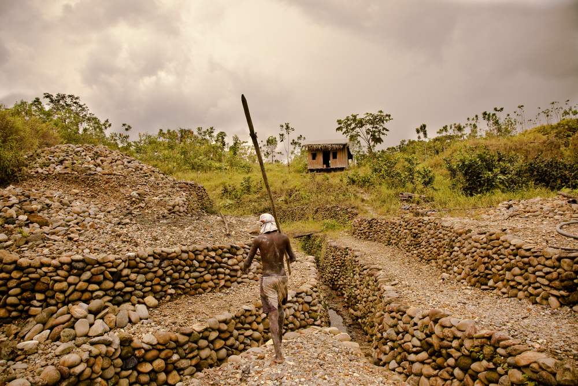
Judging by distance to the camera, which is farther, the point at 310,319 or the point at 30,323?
the point at 310,319

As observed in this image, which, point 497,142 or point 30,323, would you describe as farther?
point 497,142

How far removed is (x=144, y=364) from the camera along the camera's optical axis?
386cm

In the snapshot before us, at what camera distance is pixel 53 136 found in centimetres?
1066

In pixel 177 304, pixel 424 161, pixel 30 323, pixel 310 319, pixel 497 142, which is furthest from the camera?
pixel 424 161

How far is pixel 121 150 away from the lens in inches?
648

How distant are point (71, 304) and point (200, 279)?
239 cm

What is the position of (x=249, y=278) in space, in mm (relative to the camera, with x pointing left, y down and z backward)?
(1079, 2332, -7055)

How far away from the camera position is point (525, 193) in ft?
31.5

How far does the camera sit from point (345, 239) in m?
12.8

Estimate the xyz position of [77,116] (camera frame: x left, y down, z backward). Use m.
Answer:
(11.86, -4.31, -14.52)

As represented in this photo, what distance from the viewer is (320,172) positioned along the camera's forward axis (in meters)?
24.9

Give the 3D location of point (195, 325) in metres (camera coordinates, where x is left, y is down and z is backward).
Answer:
(1.64, 2.31, -4.51)

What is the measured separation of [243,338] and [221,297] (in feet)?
4.07

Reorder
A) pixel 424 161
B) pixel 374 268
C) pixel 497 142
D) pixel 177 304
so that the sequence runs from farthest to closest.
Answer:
1. pixel 424 161
2. pixel 497 142
3. pixel 374 268
4. pixel 177 304

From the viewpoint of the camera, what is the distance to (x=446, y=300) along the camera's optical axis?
17.4ft

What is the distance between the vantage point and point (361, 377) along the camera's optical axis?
3.77 m

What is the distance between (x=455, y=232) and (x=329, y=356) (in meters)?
5.17

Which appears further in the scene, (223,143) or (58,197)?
(223,143)

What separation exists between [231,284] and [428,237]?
631 cm

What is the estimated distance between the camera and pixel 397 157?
58.2 ft

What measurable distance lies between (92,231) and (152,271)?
2042mm

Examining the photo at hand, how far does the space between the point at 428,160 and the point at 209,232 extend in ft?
63.3
